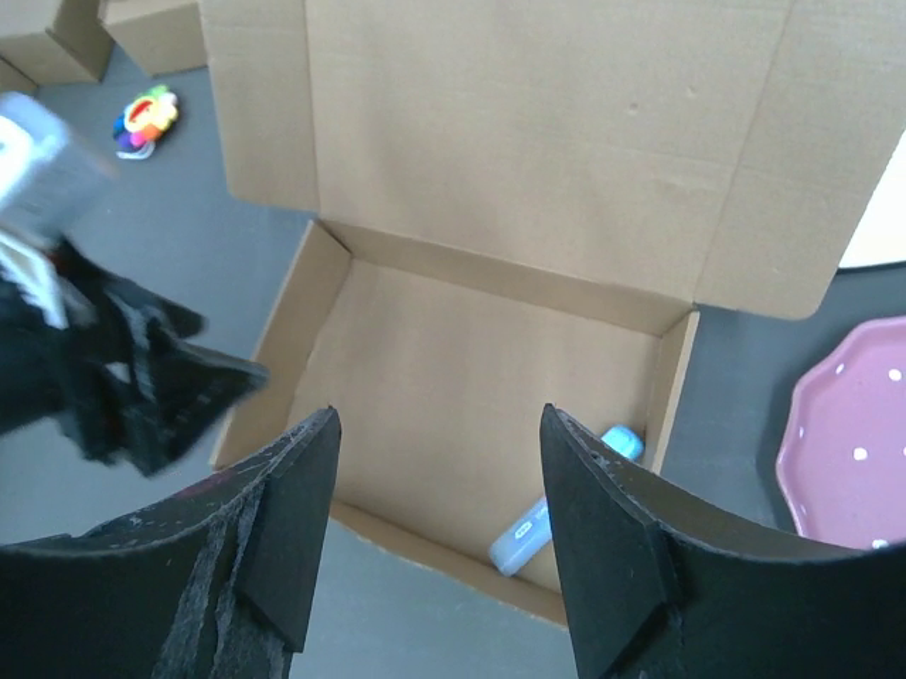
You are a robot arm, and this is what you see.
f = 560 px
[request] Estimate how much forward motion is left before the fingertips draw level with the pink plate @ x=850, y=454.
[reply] about 7.1 centimeters
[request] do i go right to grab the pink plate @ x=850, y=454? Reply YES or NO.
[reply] YES
